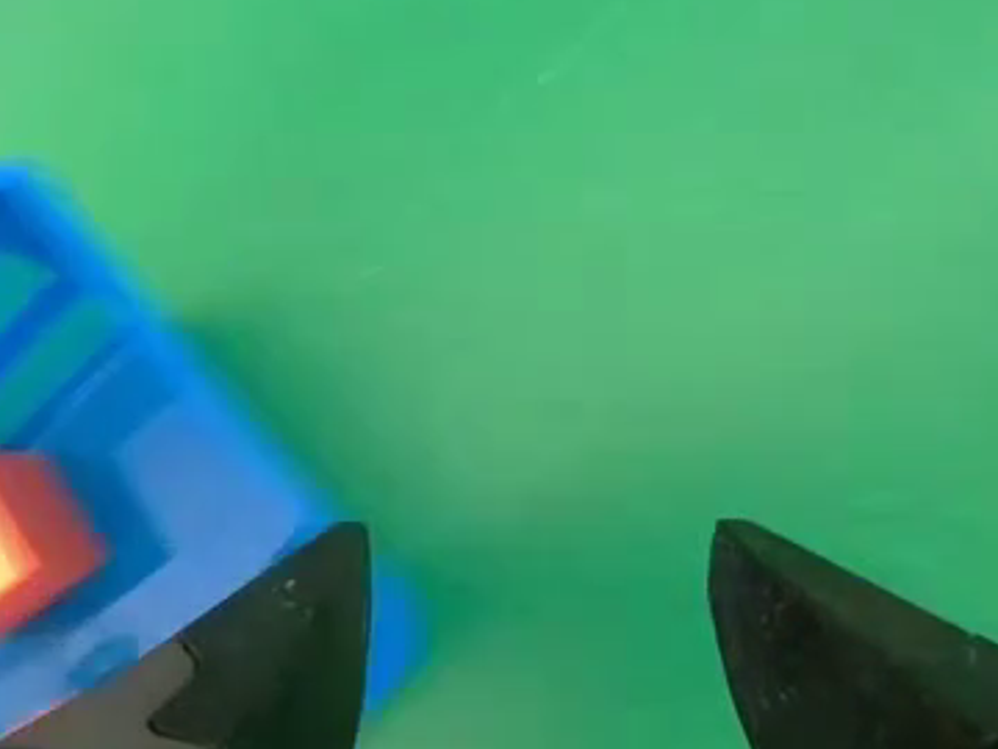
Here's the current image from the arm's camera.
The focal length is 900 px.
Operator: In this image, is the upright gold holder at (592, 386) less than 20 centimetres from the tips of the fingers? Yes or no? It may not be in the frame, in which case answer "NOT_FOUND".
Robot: NOT_FOUND
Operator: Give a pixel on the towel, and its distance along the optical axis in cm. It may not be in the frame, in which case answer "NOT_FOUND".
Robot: NOT_FOUND
Operator: Right or left: which way to slide the gripper toward the blue bin at (178, 481)? It may not be in the frame, in which case answer "NOT_FOUND".
Robot: left
